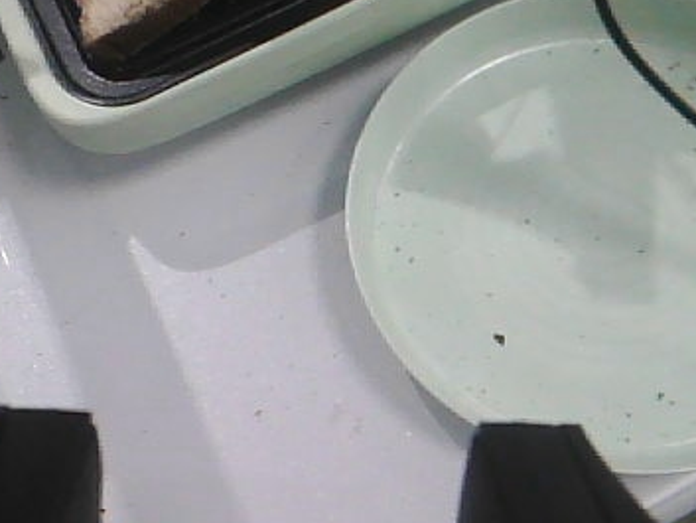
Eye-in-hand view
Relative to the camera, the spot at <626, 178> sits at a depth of 36.5 cm.
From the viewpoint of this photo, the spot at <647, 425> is 32.9 cm away.
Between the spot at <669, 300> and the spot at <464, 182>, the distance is 8.4 cm.
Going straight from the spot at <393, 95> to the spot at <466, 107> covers 3.2 cm.
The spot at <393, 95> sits 36.7 cm from the camera.
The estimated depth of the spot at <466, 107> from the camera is 38.0 cm.
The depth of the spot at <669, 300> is 34.6 cm.
